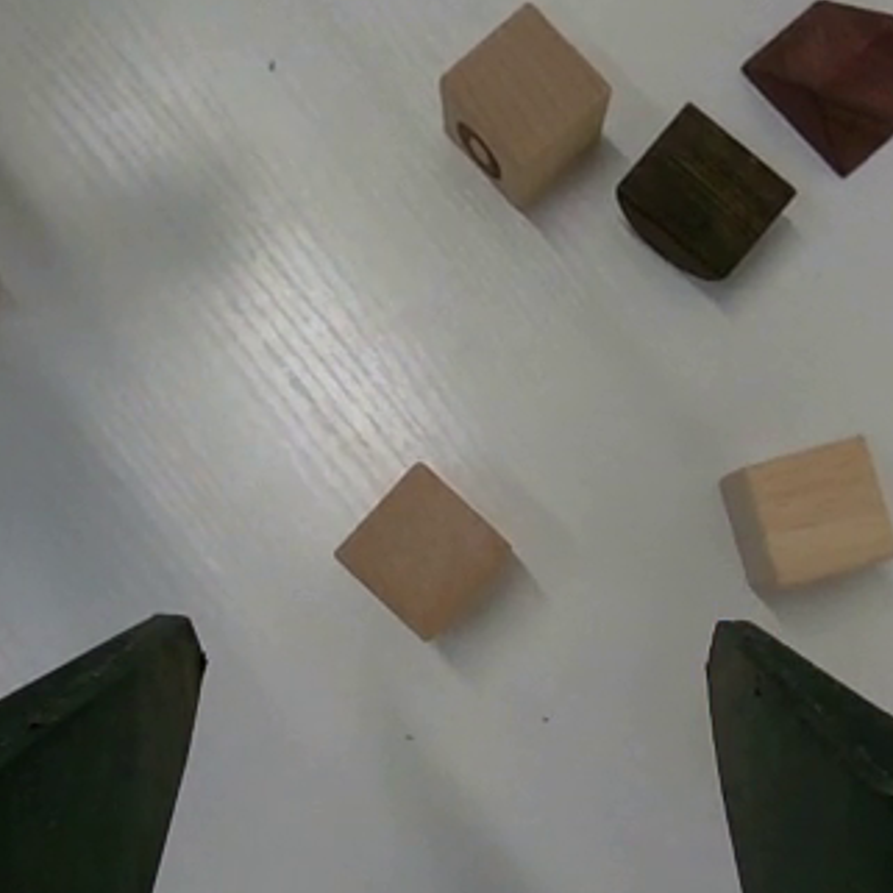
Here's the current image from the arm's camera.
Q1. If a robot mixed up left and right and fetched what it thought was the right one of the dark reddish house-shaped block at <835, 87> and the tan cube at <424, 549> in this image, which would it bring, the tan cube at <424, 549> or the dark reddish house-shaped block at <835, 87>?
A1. the tan cube

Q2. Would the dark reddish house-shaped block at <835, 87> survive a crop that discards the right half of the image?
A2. no

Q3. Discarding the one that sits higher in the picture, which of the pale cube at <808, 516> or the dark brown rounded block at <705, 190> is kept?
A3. the pale cube

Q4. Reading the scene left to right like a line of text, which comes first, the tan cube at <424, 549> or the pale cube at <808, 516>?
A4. the tan cube

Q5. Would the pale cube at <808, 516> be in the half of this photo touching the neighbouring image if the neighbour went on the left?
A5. no

